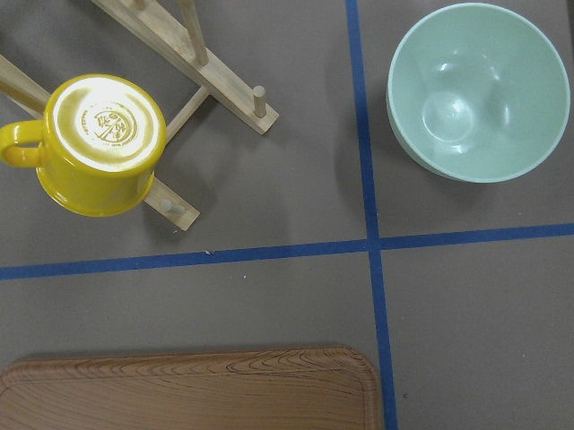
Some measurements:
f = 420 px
The real-world distance between pixel [338, 308] and pixel [148, 386] is approximately 0.159 m.
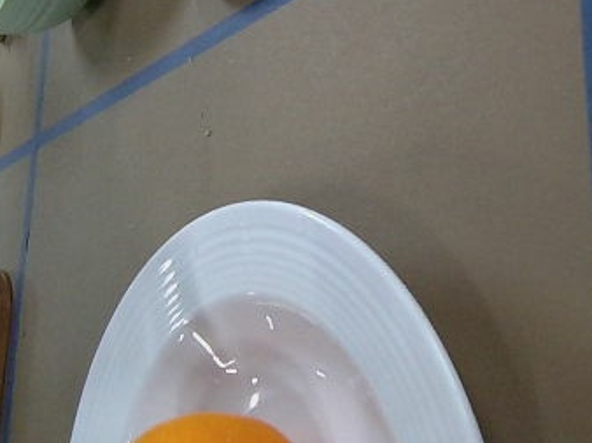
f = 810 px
The real-world distance between pixel [167, 233] and pixel [7, 100] is approximately 0.271 m.
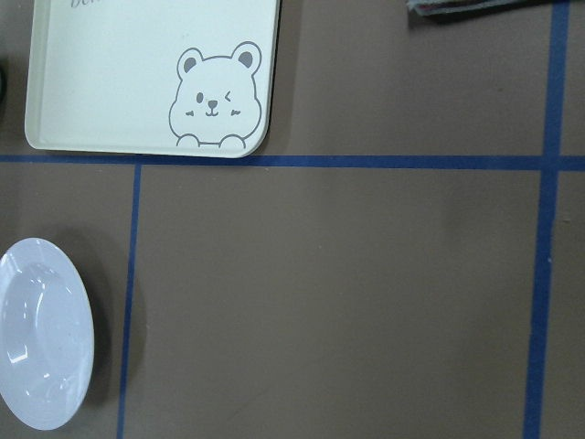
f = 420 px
The real-world distance between pixel [245, 62] and pixel [359, 347] is approximately 0.277 m.
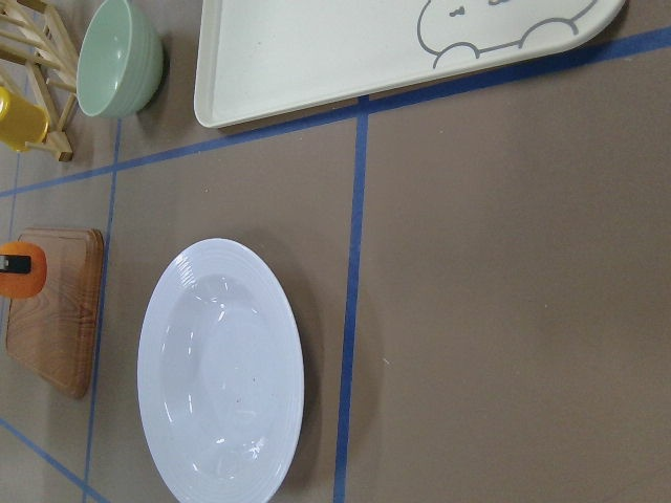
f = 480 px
The real-world distance between pixel [28, 89] and pixel [593, 51] is approximately 0.932 m.
